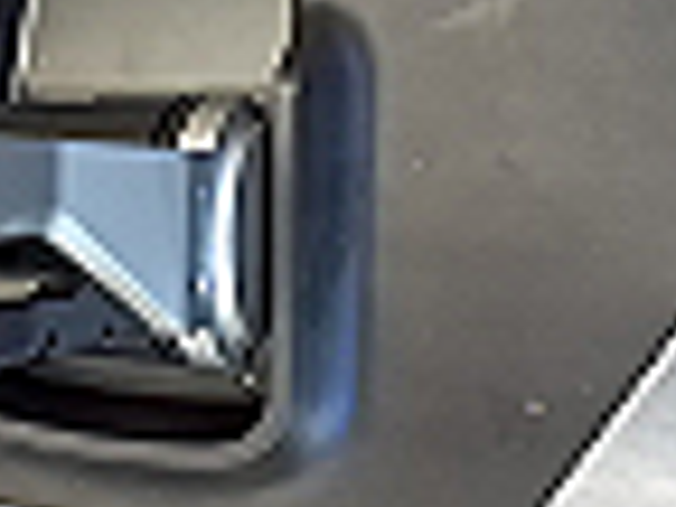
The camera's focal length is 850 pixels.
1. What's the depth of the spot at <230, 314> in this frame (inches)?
It's about 13.5 in away.
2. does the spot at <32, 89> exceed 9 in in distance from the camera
yes
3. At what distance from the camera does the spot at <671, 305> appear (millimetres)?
I'd say 375 mm.
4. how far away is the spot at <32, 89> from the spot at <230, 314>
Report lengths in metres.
Close to 0.235 m.
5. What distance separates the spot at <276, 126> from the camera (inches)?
The depth is 14.6 in.
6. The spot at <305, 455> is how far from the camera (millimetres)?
Roughly 397 mm from the viewpoint.
